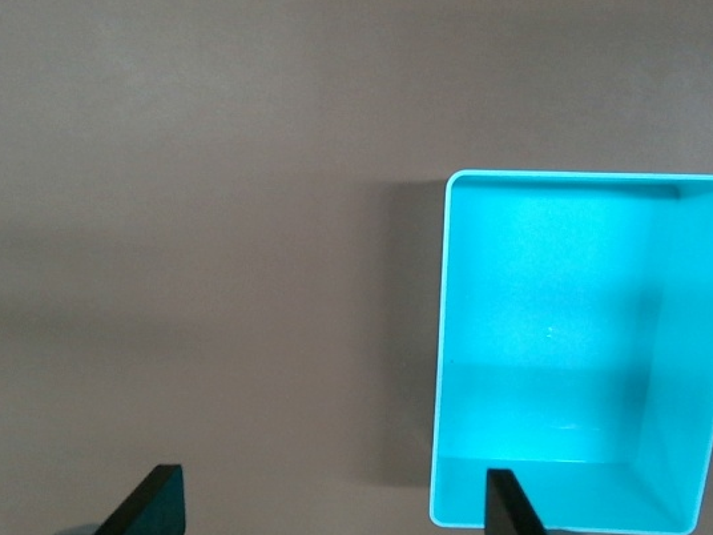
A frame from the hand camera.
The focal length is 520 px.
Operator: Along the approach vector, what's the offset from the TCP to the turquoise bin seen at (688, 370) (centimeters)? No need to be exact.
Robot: 28 cm
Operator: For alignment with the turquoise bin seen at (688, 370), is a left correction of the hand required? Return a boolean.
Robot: false
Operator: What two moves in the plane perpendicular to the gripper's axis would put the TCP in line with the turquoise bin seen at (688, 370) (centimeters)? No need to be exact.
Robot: 29 cm right / 4 cm down
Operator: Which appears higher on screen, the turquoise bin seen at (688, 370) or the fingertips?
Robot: the turquoise bin seen at (688, 370)
